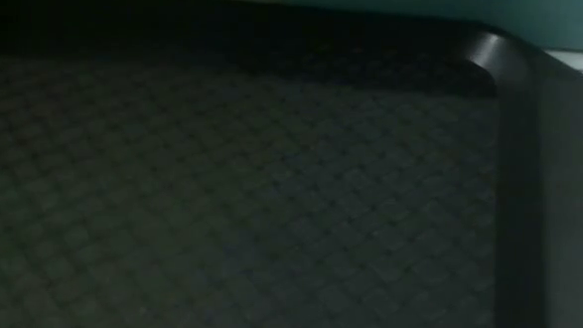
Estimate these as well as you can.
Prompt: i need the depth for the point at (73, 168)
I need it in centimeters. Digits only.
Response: 35

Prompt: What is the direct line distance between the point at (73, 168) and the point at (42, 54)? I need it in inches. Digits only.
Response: 3

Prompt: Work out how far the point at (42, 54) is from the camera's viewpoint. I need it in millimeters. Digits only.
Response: 409

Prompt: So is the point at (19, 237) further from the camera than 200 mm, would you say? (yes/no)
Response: yes

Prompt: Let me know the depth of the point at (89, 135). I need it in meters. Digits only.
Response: 0.36

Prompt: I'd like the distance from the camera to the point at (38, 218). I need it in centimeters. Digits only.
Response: 33

